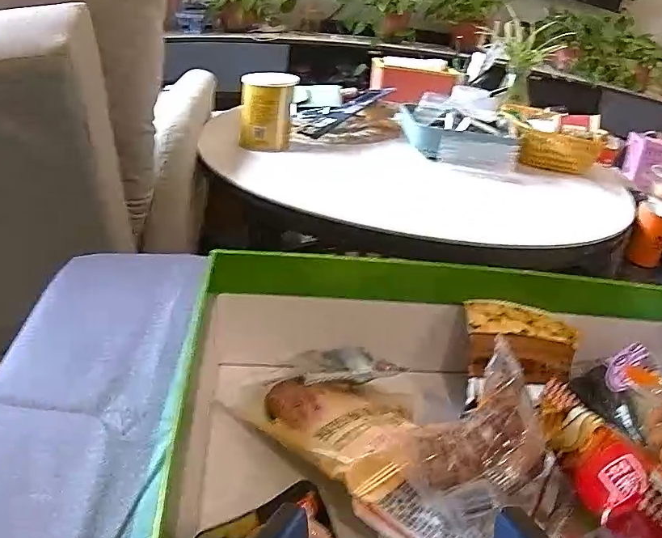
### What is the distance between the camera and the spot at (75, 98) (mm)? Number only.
448

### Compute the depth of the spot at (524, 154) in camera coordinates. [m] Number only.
1.008

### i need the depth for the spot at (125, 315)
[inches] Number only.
13.8

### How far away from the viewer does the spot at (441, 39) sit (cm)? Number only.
232.9

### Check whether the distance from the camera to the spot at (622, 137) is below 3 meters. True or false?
True

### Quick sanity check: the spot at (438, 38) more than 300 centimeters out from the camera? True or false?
False

